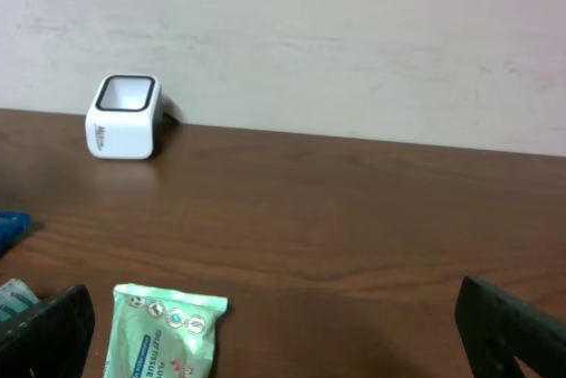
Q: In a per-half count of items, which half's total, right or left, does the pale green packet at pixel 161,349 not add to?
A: right
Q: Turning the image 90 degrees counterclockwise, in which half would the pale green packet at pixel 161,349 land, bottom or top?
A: bottom
